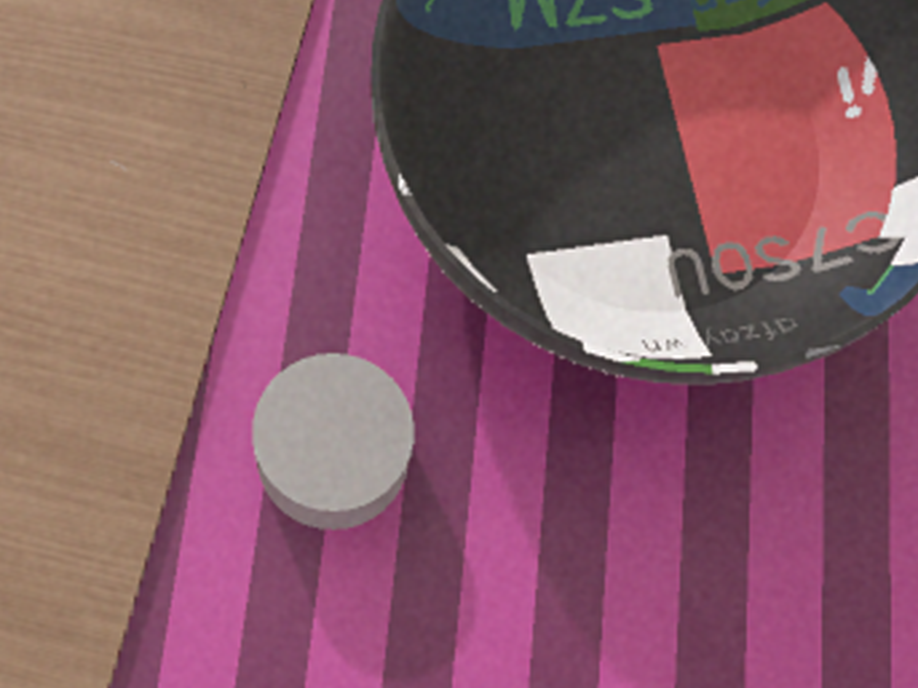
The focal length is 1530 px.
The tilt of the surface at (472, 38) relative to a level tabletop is 37 deg.
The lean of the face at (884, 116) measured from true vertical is 46 deg.
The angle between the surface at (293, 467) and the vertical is 90 deg.
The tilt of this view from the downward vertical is 18 deg.
